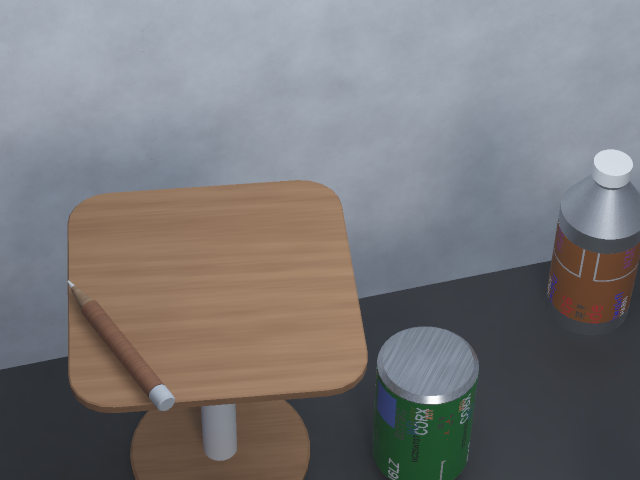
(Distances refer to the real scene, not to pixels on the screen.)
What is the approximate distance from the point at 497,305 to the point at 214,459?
285mm

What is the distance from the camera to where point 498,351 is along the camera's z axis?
1343 mm

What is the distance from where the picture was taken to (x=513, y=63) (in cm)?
169.5

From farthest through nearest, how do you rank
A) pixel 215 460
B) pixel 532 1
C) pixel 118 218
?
pixel 532 1 → pixel 215 460 → pixel 118 218

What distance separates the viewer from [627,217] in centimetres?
127.6

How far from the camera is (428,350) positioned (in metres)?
1.197

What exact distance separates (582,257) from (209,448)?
32.9 cm

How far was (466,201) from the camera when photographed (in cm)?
182.3

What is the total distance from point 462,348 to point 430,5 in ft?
1.688

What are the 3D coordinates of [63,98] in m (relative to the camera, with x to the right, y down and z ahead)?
(-0.244, -0.135, 1.567)

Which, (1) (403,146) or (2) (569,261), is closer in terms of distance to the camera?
(2) (569,261)

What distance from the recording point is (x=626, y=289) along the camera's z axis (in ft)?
4.364

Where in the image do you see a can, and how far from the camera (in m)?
(424, 404), 1.168 m

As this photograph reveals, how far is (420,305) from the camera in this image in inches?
54.23

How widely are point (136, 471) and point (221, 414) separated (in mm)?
87

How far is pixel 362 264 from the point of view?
1849 mm

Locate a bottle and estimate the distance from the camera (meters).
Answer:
(596, 249), 1.286 meters

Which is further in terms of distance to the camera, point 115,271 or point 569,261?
point 569,261

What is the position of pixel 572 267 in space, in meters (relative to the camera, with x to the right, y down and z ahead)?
(0.201, 0.022, 1.312)
